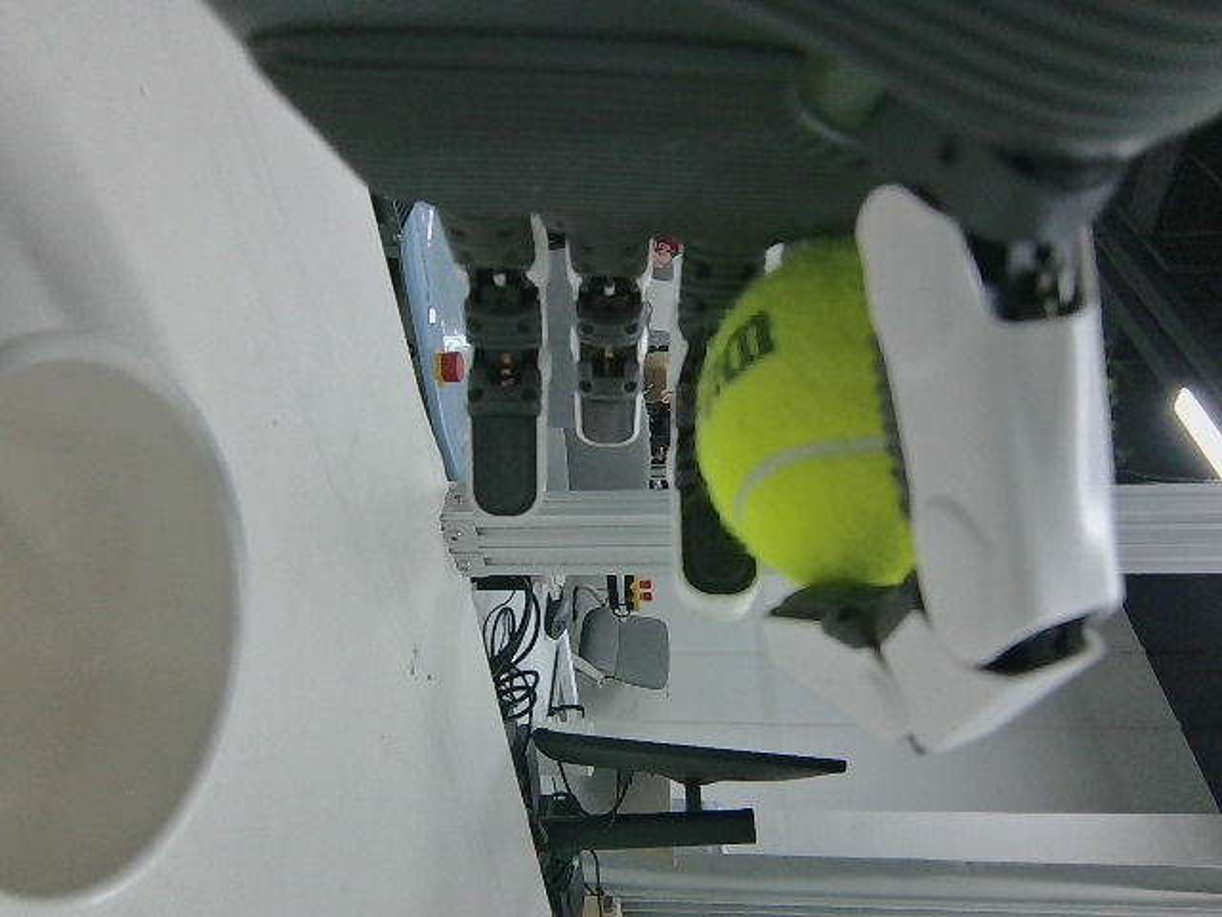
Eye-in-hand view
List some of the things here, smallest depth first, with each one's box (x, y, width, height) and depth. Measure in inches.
white cup: [0, 329, 241, 567]; 7.5 in
black monitor: [533, 728, 313, 57]; 36.8 in

